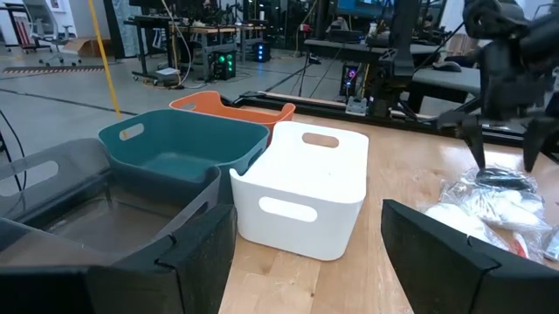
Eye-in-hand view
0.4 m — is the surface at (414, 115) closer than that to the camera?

No.

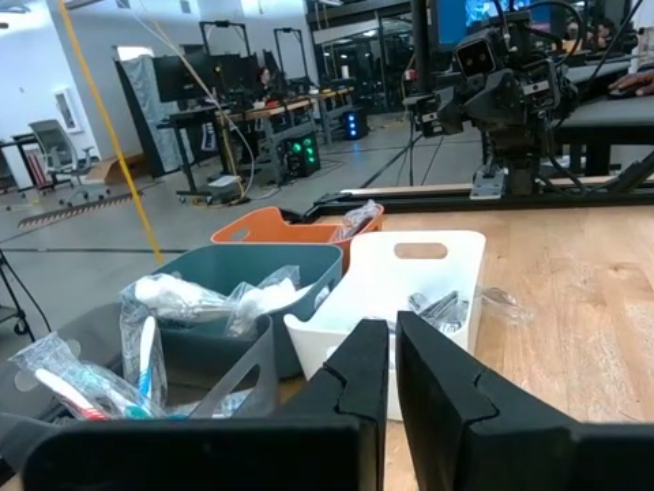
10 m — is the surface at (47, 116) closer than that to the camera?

Yes.

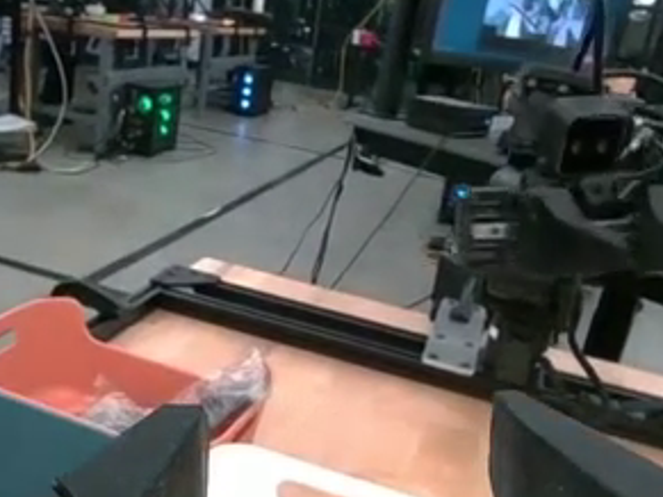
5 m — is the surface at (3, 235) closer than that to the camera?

Yes.

